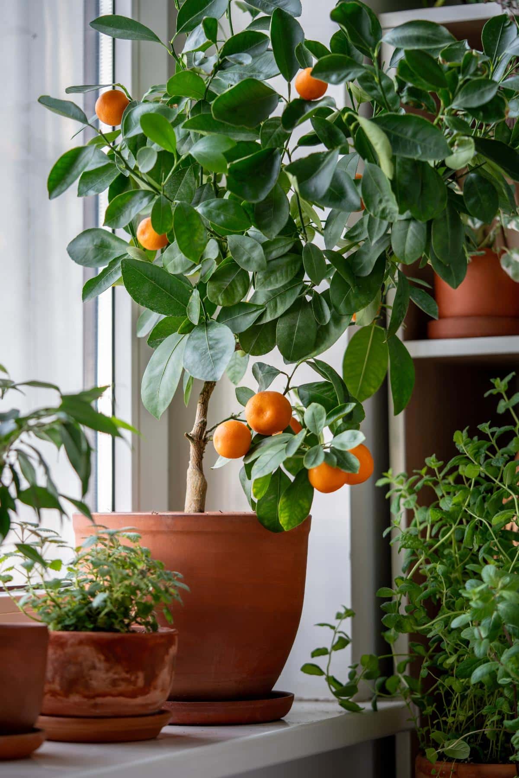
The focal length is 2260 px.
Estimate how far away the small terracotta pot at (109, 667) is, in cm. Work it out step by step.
Endpoints: (46, 675), (172, 672)
Real size ≈ 11.1 cm
Apparent size = √((172 − 46)² + (675 − 672)²) = 126 px
Depth = focal length × real size / apparent size = 2260 × 11.1 / 126 = 199.1 cm
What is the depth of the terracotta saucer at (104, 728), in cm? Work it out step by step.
Endpoints: (40, 729), (169, 720)
Real size ≈ 11.3 cm
Apparent size = √((169 − 40)² + (729 − 720)²) = 129 px
Depth = focal length × real size / apparent size = 2260 × 11.3 / 129 = 198.0 cm
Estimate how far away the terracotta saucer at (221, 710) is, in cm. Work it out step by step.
Endpoints: (169, 716), (293, 703)
Real size ≈ 11.7 cm
Apparent size = √((293 − 169)² + (716 − 703)²) = 125 px
Depth = focal length × real size / apparent size = 2260 × 11.7 / 125 = 211.5 cm
